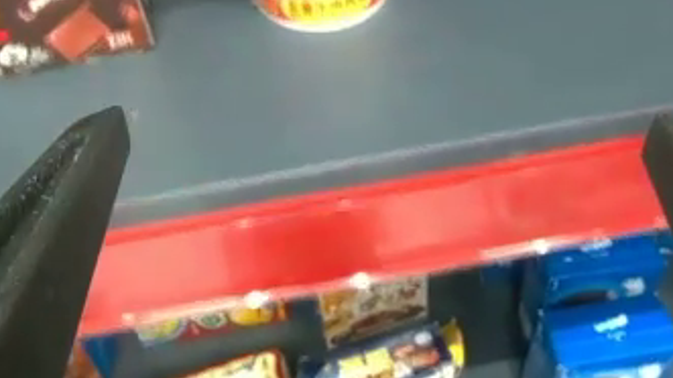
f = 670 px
What depth does the camera see pixel [615, 94] at? Give it in m. Just the number.
Answer:
0.261
Depth reading at the red price rail @ [497, 224]? Give it in m. Just the number.
Answer:
0.247
how far is pixel [493, 118] from the red price rail @ [497, 224] in real life
Give it in m. Just the number.
Answer:
0.040
From where this photo was taken, how far away is pixel [334, 157]? Give it in m. Just the number.
Answer:
0.246
How far is pixel [617, 185] from where the picture was taken? Give it in m. Just the number.
Answer:
0.247
dist pixel [615, 94] to pixel [413, 218]? Give it in m. Just the number.
Answer:
0.095
